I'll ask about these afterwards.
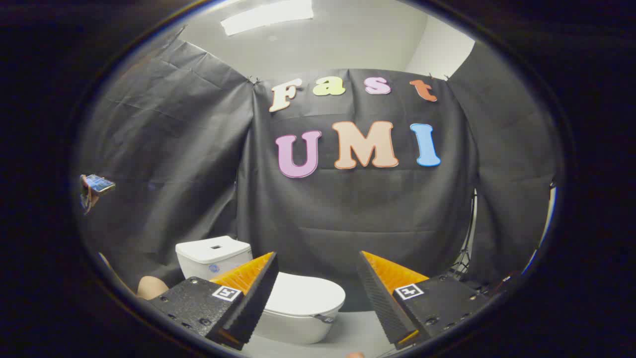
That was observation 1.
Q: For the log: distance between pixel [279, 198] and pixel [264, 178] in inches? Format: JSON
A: {"result_in": 7.1}
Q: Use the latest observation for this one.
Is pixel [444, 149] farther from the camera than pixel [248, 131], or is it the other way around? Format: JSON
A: {"result": "pixel [248, 131]"}
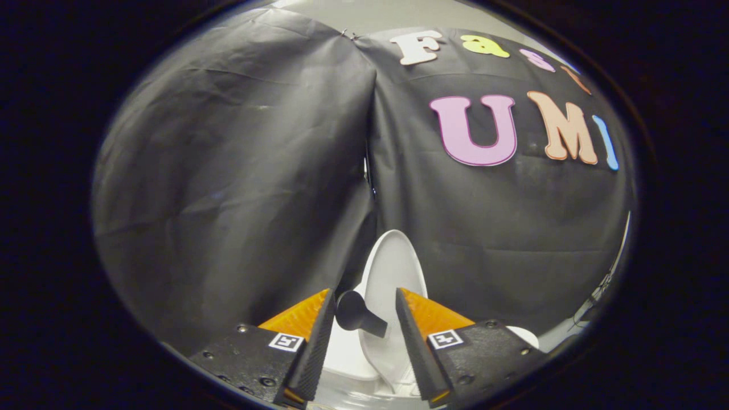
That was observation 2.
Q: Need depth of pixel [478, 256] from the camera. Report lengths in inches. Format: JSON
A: {"result_in": 20.5}
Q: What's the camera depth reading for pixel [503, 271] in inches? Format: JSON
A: {"result_in": 18.5}
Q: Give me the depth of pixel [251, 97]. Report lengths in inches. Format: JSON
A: {"result_in": 12.1}
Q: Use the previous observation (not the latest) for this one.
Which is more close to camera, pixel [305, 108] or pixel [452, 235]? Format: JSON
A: {"result": "pixel [452, 235]"}
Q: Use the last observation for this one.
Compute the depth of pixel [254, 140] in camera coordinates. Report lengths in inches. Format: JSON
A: {"result_in": 13.5}
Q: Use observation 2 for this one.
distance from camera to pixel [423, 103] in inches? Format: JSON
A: {"result_in": 22.7}
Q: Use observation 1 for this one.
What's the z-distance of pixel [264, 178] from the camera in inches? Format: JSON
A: {"result_in": 36.8}
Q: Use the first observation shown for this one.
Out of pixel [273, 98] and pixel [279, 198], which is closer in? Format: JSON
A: {"result": "pixel [279, 198]"}
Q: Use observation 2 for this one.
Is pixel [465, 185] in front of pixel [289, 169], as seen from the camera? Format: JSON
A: {"result": false}
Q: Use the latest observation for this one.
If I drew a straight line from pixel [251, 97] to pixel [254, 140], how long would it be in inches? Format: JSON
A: {"result_in": 6.1}
